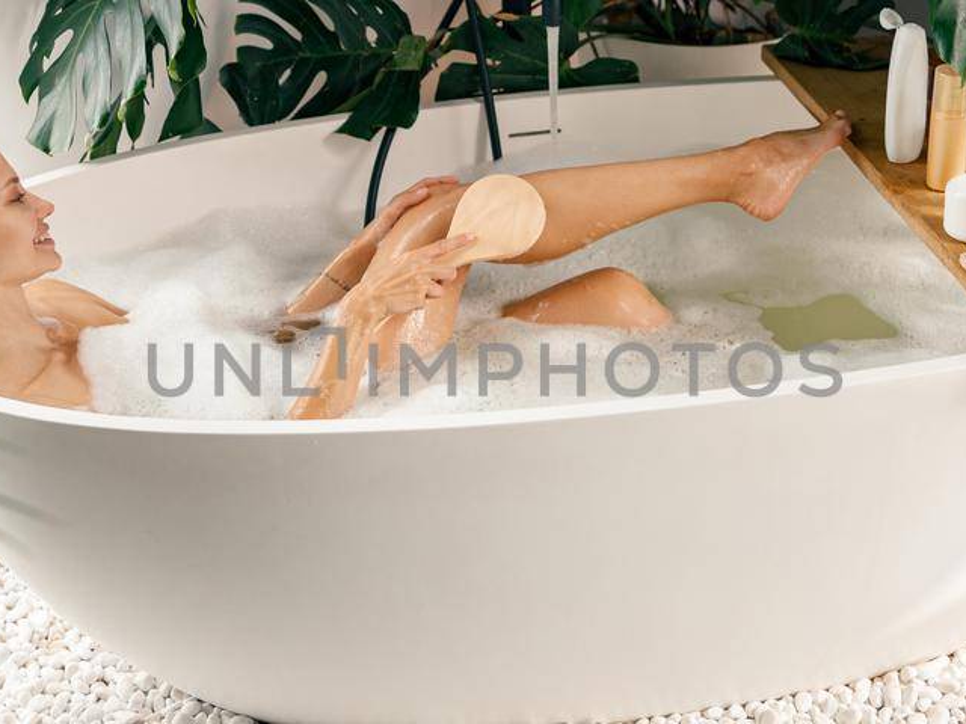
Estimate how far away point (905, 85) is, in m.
2.410
